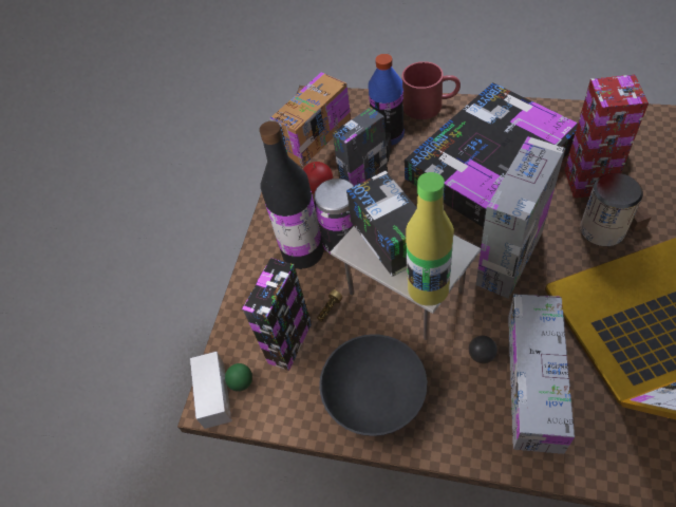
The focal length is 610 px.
<question>distance from the mug at pixel (426, 97) to the box at pixel (278, 314) (mm)? Number only.</question>
<answer>590</answer>
<question>how far apart the ball at pixel (483, 349) and point (653, 251)
I need it in mm. Number only.</question>
<answer>351</answer>
<question>How much distance separates the camera from point (82, 452) (mm)? Number only.</question>
<answer>1668</answer>
